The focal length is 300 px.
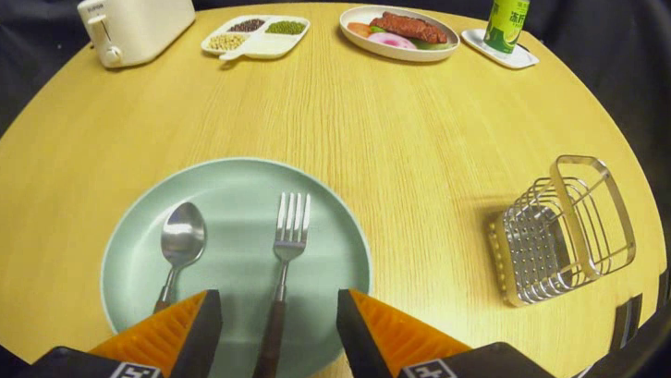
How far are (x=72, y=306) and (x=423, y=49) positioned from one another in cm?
57.2

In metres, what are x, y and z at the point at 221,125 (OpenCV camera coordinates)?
(-0.121, -0.079, 0.302)

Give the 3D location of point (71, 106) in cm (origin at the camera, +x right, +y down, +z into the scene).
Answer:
(-40.3, -14.7, 32.1)

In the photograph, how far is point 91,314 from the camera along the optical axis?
166mm

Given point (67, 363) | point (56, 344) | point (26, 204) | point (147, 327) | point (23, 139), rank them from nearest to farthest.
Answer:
point (67, 363)
point (147, 327)
point (56, 344)
point (26, 204)
point (23, 139)

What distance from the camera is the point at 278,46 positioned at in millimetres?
394

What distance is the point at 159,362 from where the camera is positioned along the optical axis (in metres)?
0.072

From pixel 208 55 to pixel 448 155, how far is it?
15.08 inches

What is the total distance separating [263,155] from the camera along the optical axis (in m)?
0.279

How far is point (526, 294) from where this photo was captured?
18.6 centimetres

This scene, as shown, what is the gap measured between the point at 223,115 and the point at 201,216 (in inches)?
5.82

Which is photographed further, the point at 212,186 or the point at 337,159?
the point at 337,159

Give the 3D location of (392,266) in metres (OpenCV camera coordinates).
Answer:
(0.045, 0.067, 0.222)

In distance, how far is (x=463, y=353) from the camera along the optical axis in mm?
80

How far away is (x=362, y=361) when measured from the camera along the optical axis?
0.319 feet

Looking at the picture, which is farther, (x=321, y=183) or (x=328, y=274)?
(x=321, y=183)

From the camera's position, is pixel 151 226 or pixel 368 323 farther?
pixel 151 226

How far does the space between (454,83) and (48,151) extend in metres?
0.572

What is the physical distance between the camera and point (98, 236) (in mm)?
210

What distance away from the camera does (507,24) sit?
14.81 inches

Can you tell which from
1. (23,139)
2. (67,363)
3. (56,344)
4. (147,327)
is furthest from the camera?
(23,139)

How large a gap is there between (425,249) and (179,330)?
18.9cm

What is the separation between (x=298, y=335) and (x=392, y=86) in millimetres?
331
